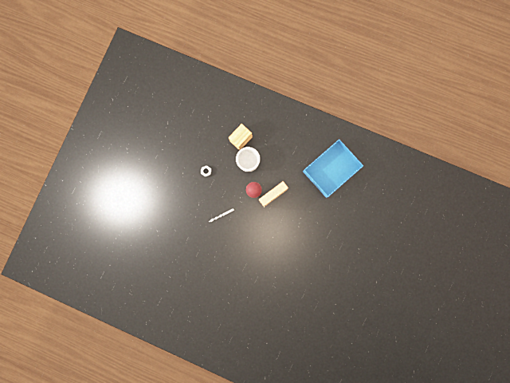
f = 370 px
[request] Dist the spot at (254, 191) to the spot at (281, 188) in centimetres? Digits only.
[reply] 7.3
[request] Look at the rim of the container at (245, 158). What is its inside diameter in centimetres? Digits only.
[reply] 5.5
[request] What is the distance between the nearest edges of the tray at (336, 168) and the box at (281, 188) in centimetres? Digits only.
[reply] 6.6
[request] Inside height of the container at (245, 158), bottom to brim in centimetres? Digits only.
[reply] 3.8
